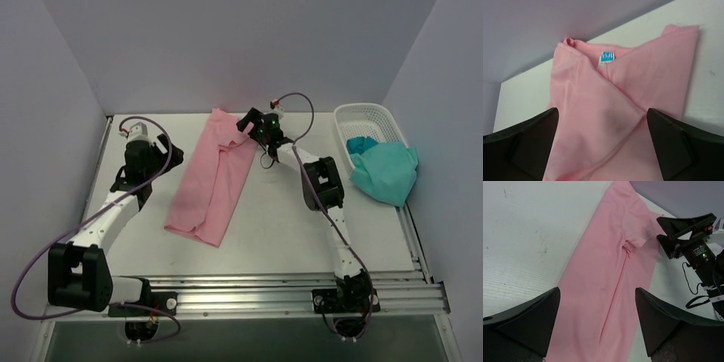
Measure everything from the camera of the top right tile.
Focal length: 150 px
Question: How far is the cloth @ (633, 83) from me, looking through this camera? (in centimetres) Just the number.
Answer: 17

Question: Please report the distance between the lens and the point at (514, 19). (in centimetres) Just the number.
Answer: 20

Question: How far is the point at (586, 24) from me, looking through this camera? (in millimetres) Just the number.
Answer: 211

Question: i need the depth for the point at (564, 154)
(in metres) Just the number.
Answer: 0.21

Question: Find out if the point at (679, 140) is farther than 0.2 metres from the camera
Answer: No

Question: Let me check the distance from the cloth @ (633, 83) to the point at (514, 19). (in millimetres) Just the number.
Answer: 183

